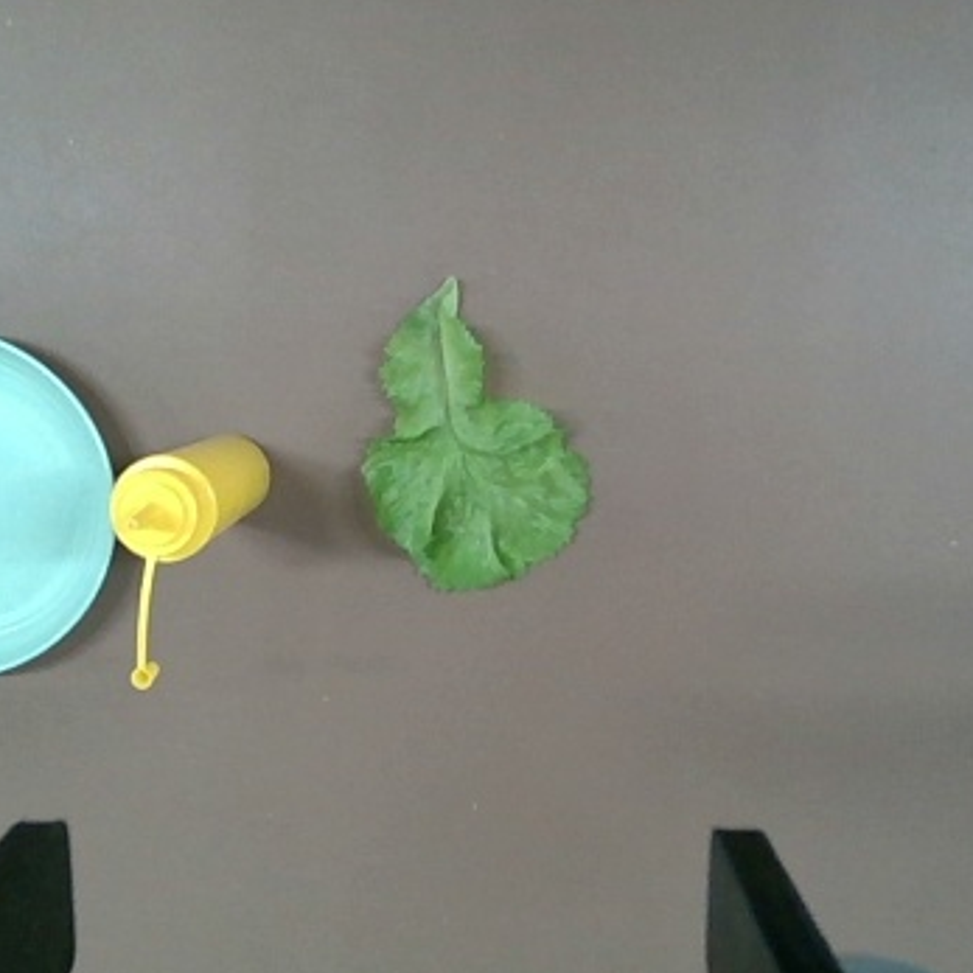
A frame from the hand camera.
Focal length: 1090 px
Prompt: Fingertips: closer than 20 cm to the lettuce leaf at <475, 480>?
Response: no

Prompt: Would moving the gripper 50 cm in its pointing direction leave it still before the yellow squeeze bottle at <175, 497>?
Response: no

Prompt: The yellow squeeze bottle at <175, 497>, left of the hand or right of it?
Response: left

